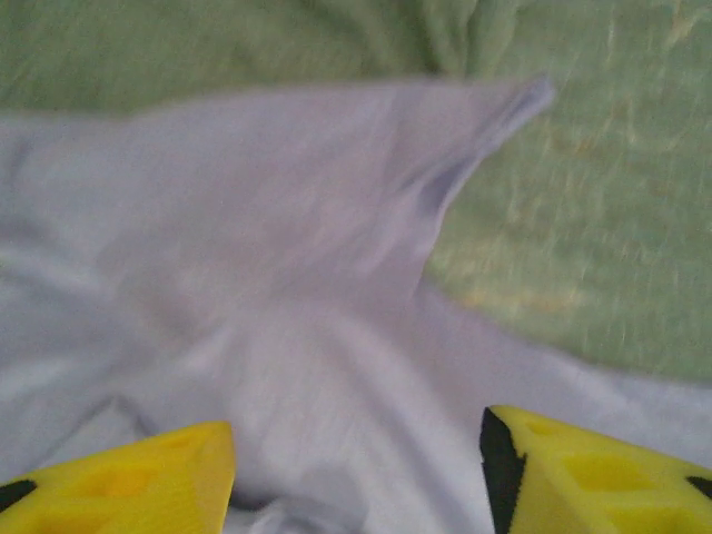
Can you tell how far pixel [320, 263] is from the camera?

The camera is 226 millimeters from pixel [320, 263].

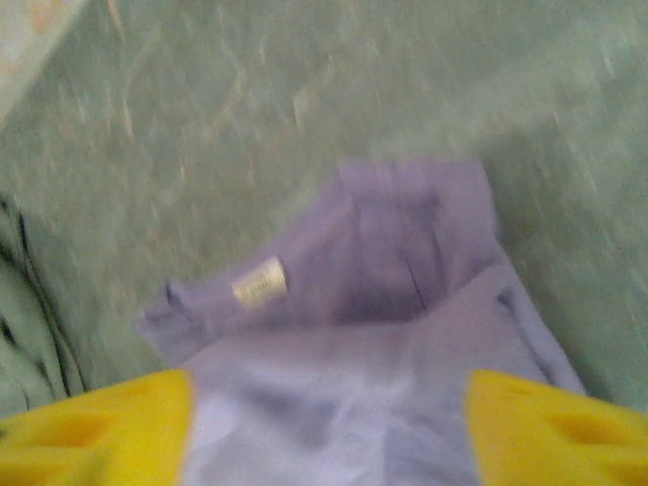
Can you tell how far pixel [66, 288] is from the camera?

The camera is 349 millimeters from pixel [66, 288].

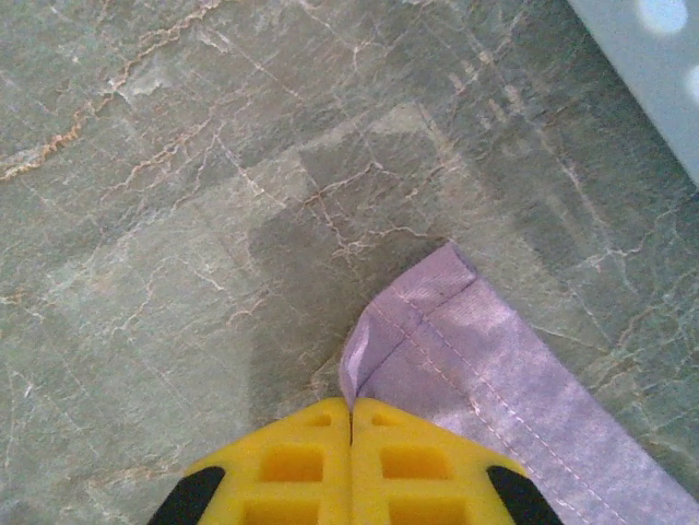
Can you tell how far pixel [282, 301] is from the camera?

The camera is 97 millimeters from pixel [282, 301].

